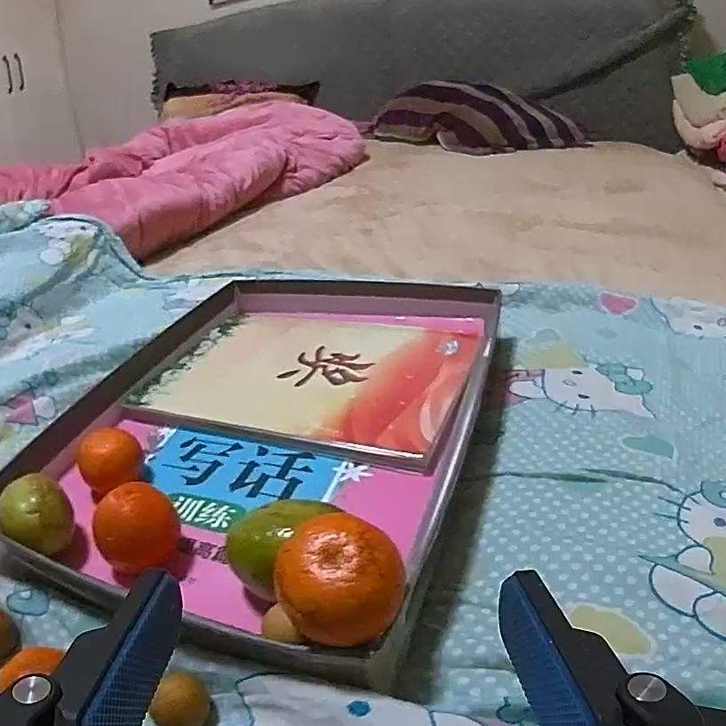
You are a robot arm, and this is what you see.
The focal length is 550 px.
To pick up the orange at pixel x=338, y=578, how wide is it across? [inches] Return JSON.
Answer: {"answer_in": 1.5}
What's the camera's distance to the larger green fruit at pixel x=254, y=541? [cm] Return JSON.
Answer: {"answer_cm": 19.8}
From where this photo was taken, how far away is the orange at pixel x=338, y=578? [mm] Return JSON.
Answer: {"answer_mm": 152}
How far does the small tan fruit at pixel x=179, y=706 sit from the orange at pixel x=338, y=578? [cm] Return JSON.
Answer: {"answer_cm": 7.4}
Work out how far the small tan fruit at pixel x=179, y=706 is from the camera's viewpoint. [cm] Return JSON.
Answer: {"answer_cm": 16.2}
